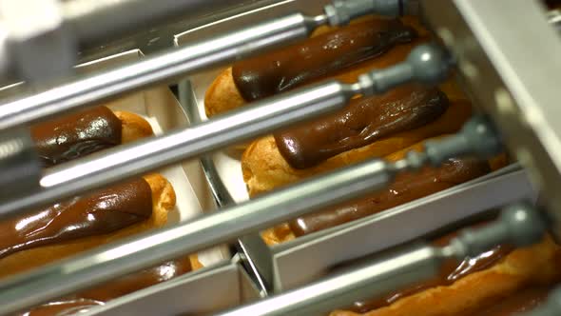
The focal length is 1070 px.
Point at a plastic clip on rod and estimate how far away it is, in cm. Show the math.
Position in the image: (409, 70)
Opposite edges: (358, 88), (450, 57)
Span in pixels = √((450 − 358)² + (88 − 57)²) = 97 px
Physical span ≈ 4.1 cm
Depth = focal length × physical span / span in pixels = 1070 × 4.1 / 97 = 45.2 cm
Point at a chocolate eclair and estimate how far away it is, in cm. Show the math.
Position in the image: (352, 136)
Opposite edges: (243, 170), (466, 100)
Span in pixels = √((466 − 243)² + (170 − 100)²) = 234 px
Physical span ≈ 13.6 cm
Depth = focal length × physical span / span in pixels = 1070 × 13.6 / 234 = 62.2 cm
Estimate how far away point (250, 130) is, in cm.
43.4
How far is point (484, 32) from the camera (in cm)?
42.1
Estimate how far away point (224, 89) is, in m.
0.665
